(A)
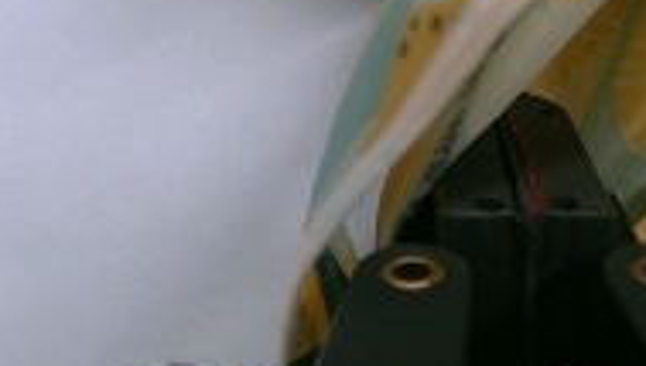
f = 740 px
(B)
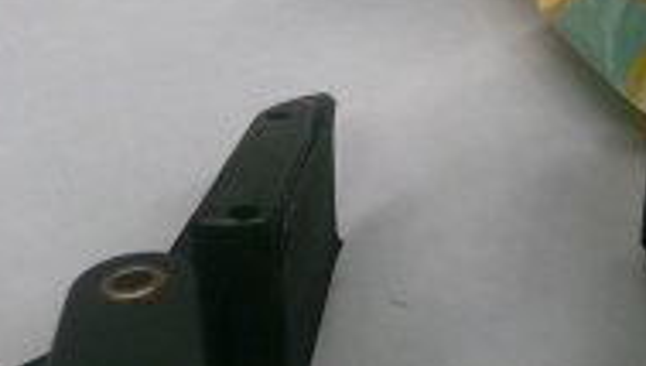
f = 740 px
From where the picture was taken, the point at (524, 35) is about 12.9 cm away.
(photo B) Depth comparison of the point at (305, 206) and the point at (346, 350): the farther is the point at (346, 350).
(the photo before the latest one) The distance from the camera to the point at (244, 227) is 11.7 cm.
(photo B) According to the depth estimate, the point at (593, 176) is 11.5 cm from the camera.
